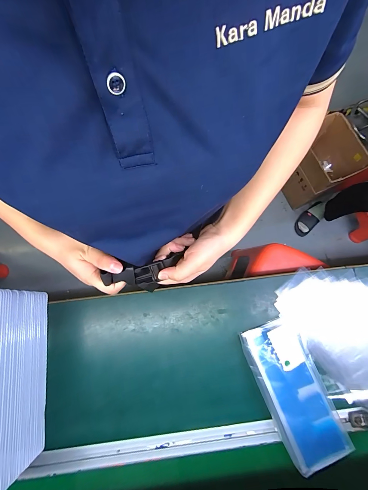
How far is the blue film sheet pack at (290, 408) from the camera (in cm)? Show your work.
Edge pixels: (261, 326), (328, 466)
Physical size ≈ 32.5 cm
Size in pixels = sqrt((328 - 261)^2 + (466 - 326)^2) = 155 px
Focal length ≈ 230 px
Depth = focal length * physical size / size in pixels = 230 * 32.5 / 155 = 48.2 cm
